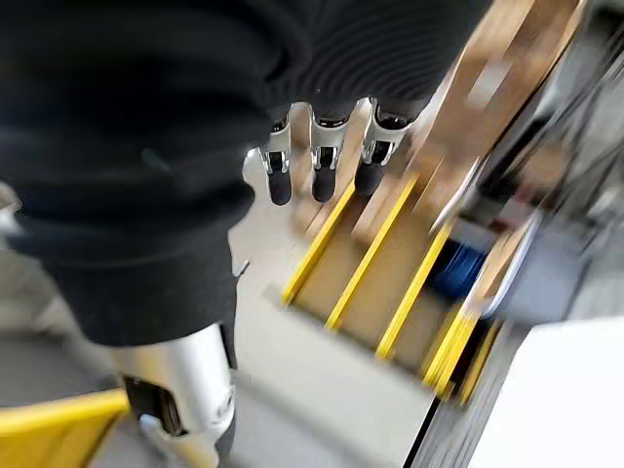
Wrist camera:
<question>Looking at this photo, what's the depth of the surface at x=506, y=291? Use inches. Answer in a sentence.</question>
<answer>From the lens, the surface at x=506, y=291 is about 46.9 inches away.</answer>
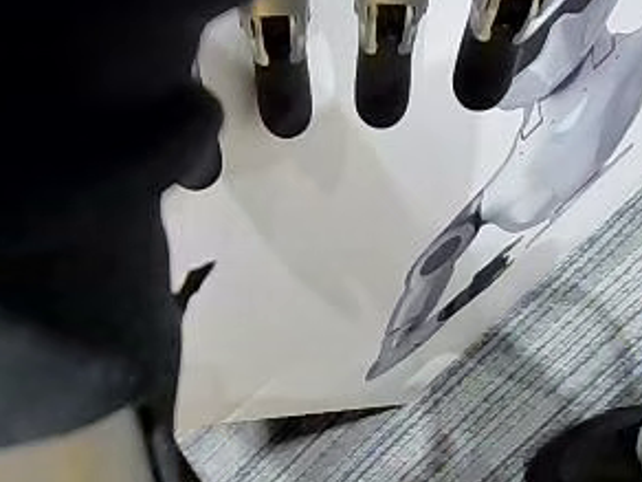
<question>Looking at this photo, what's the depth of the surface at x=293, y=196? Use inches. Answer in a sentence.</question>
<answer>From the lens, the surface at x=293, y=196 is about 7.8 inches away.</answer>
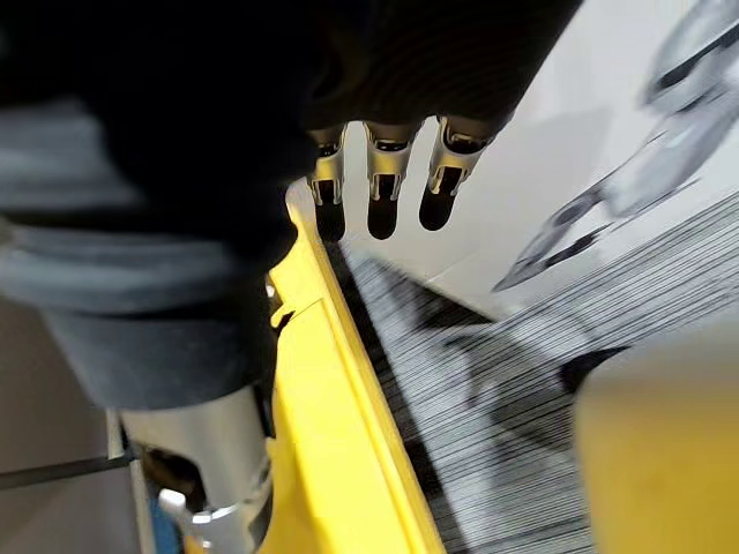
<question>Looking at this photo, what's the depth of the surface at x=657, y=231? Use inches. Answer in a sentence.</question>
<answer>From the lens, the surface at x=657, y=231 is about 18.6 inches away.</answer>
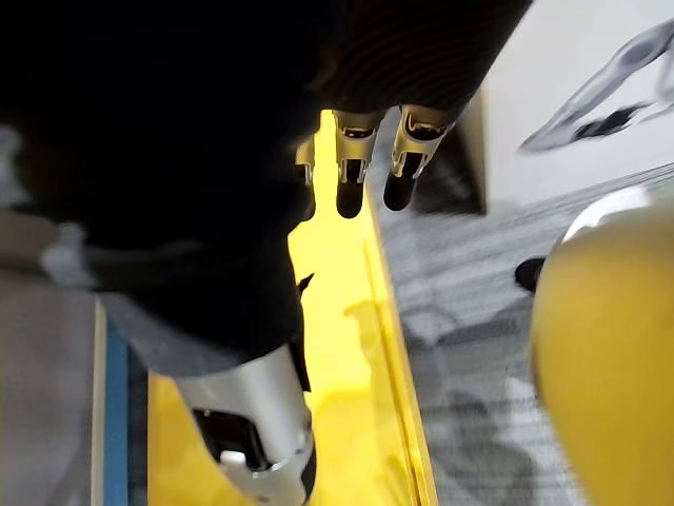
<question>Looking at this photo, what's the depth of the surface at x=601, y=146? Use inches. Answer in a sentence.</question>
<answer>From the lens, the surface at x=601, y=146 is about 15.1 inches away.</answer>
